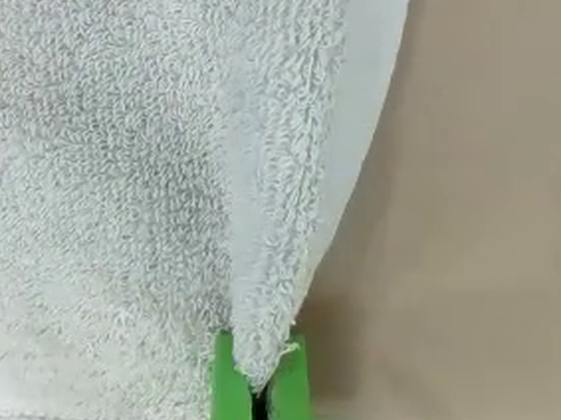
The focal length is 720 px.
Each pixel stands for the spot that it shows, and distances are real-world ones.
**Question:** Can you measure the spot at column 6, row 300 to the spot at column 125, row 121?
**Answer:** 5.0 centimeters

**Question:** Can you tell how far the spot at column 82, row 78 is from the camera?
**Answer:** 13.6 centimeters

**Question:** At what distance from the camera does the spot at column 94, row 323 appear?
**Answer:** 15.5 centimeters

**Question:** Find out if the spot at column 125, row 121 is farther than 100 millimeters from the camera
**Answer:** yes

